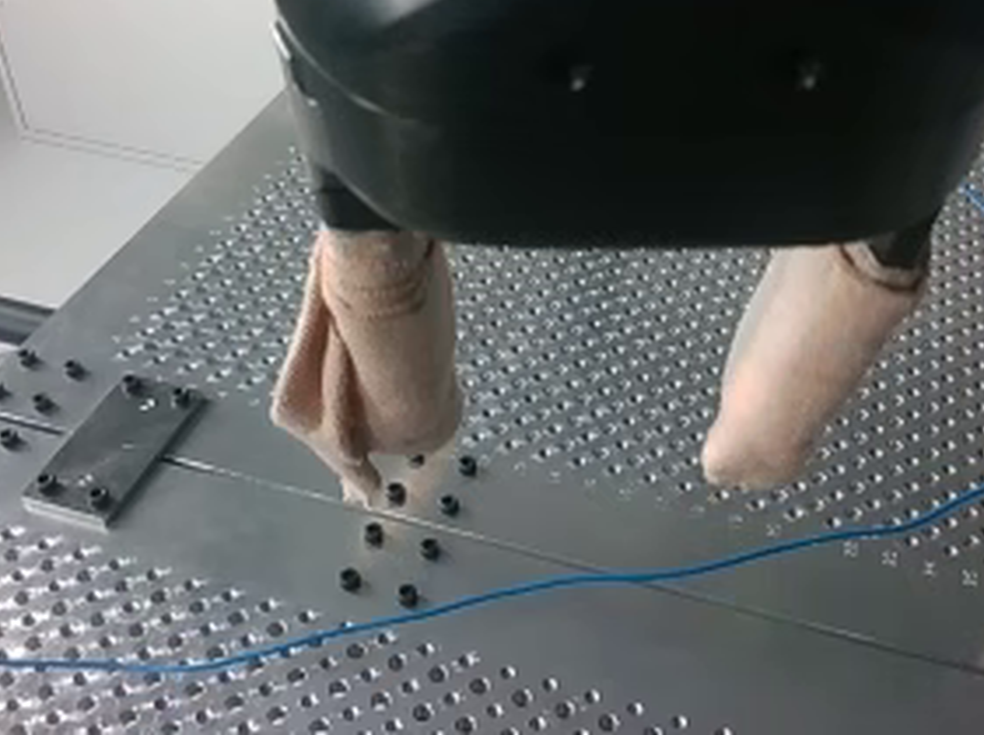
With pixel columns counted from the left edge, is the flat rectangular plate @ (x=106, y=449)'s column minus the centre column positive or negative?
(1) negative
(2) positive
(1)
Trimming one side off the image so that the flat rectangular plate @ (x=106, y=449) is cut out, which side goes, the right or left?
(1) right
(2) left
(2)
